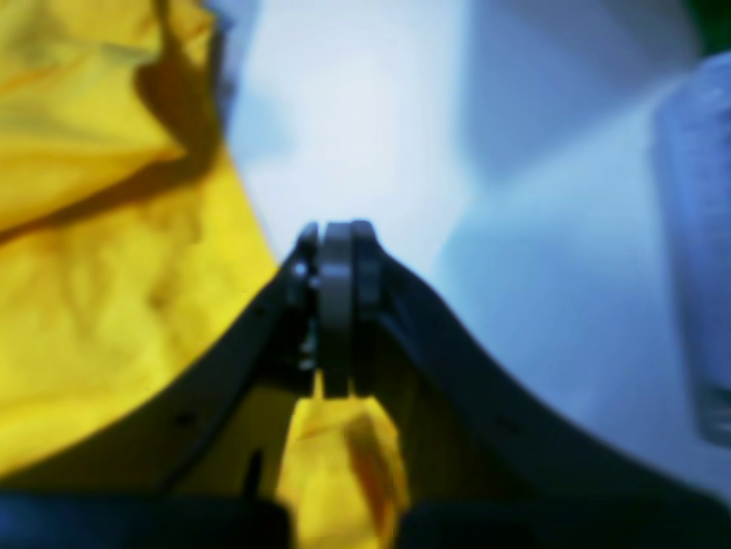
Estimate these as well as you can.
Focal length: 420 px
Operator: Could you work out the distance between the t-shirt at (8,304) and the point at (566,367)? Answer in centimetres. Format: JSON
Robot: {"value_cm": 24.2}
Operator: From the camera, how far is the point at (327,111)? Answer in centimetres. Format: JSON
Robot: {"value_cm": 19.1}
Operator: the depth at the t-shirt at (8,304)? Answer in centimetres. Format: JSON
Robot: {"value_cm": 17.4}
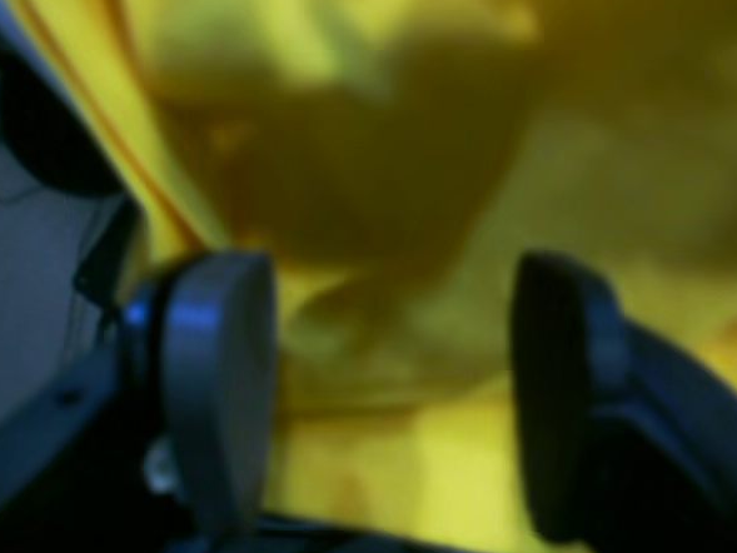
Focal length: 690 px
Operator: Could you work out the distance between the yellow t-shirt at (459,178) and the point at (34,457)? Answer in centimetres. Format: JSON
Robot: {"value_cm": 10.9}
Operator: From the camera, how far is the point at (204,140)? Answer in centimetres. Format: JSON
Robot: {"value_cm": 15.8}
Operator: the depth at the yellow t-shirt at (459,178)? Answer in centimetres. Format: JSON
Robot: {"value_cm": 15.5}
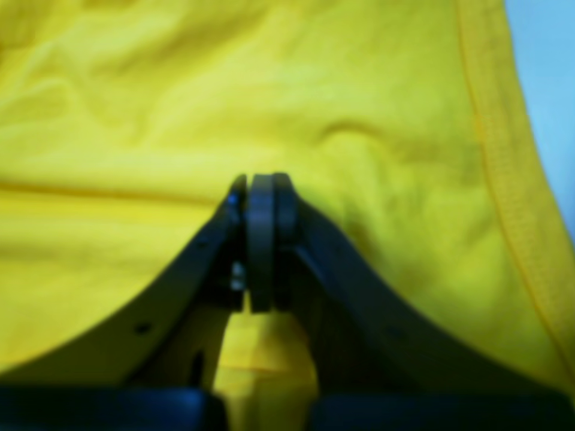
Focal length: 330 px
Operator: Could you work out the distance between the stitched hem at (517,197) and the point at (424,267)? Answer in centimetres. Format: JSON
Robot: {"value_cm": 4.3}
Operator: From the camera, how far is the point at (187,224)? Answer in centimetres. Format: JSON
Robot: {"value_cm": 14.1}
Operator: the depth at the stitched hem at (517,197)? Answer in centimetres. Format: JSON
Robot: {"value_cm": 12.8}
